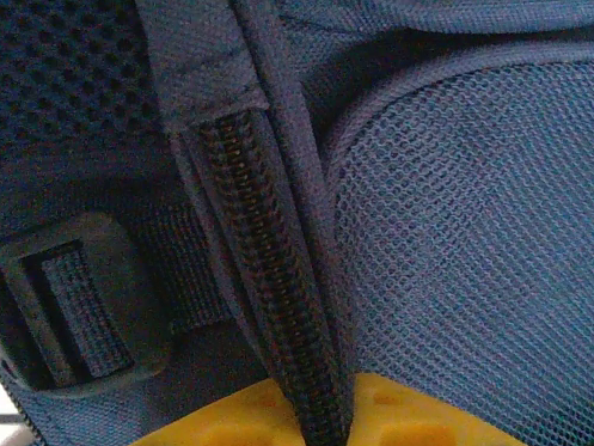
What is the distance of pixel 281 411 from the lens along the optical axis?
7.4 cm

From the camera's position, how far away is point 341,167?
89 millimetres

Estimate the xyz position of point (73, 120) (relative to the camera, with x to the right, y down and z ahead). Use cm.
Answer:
(-4.1, -1.9, 8.6)

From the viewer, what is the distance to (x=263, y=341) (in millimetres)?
74

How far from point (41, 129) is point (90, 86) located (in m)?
0.01

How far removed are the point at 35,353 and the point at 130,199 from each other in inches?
1.38

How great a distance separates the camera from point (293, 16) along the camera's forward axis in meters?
0.08

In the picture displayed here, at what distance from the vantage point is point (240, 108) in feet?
0.21

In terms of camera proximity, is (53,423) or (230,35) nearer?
(230,35)

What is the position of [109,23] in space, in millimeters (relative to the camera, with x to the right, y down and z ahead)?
(-33, -35, 83)

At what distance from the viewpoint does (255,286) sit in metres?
0.07

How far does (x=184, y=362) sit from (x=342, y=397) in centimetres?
4.3

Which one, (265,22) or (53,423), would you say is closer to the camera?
(265,22)

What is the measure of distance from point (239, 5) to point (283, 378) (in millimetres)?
55

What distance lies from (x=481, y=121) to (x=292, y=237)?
0.164 ft

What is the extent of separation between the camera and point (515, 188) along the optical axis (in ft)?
0.33

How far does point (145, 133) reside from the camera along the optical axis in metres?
0.09

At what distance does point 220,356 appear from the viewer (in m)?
0.10

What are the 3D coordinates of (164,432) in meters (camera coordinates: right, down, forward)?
(-0.019, 0.030, 0.068)

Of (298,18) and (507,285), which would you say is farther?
(507,285)

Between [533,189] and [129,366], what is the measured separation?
0.302ft
